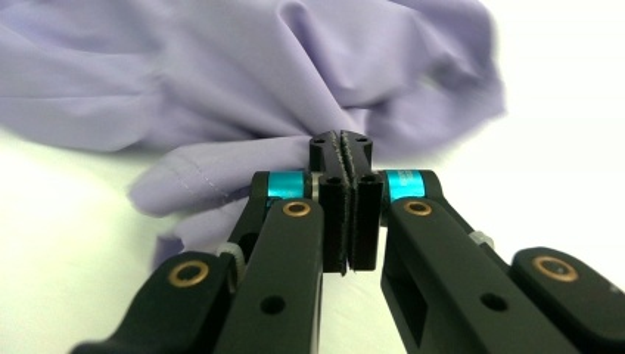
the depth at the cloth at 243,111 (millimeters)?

about 144 mm

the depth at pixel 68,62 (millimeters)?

about 150 mm

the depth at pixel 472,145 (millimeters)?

about 180 mm

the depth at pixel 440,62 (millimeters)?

about 169 mm

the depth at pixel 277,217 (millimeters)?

about 72 mm

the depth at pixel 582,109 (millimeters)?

about 201 mm

